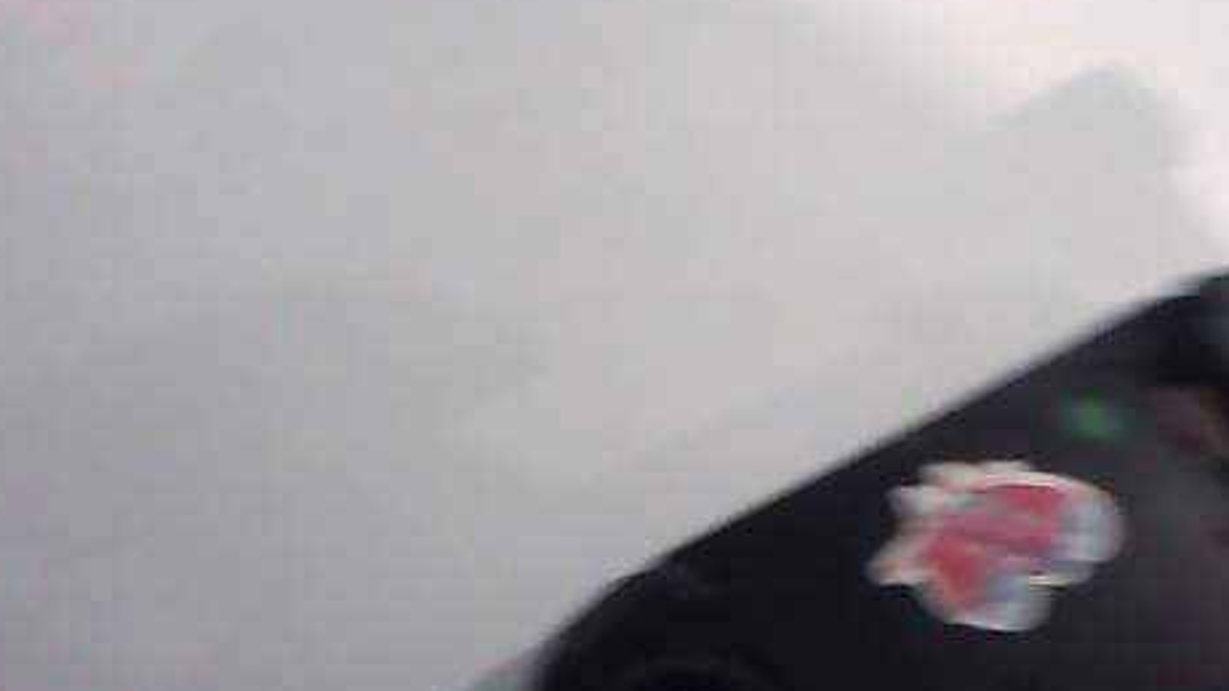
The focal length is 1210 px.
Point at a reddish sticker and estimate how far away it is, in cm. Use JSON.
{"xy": [995, 534], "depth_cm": 24.1}
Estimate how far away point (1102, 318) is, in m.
0.310
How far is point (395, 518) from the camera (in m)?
0.237
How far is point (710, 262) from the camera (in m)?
0.283
